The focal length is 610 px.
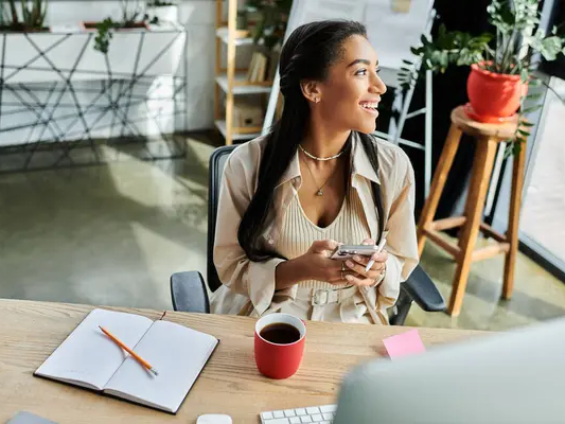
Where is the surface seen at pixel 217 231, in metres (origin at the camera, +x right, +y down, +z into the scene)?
(-0.15, 0.05, 1.45)

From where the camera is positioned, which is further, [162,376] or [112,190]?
[112,190]

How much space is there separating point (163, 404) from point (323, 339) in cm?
34

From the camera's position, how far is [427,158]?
2955mm

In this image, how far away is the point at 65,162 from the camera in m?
3.72

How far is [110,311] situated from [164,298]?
1.35 m

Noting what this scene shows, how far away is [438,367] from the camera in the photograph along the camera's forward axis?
14.9 inches

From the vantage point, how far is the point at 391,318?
5.15 feet

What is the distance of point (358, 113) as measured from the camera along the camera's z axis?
53.4 inches

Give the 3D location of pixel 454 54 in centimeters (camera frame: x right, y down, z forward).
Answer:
(63, -58, 222)

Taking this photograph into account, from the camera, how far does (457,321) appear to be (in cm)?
253

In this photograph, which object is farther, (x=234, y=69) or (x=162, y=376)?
(x=234, y=69)

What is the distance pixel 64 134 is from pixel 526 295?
9.65ft

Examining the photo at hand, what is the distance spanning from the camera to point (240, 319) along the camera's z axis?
125cm

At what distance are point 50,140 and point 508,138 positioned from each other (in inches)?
115

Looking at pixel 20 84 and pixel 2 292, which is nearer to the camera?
pixel 2 292

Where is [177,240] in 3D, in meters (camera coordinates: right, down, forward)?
(-0.51, 0.14, 3.01)

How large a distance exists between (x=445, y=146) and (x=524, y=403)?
2.21 m

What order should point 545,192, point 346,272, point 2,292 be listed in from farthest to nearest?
point 545,192, point 2,292, point 346,272

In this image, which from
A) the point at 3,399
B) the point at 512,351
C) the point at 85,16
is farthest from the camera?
the point at 85,16

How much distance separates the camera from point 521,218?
3080mm

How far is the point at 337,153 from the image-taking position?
150cm

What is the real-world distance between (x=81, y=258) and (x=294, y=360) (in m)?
1.98
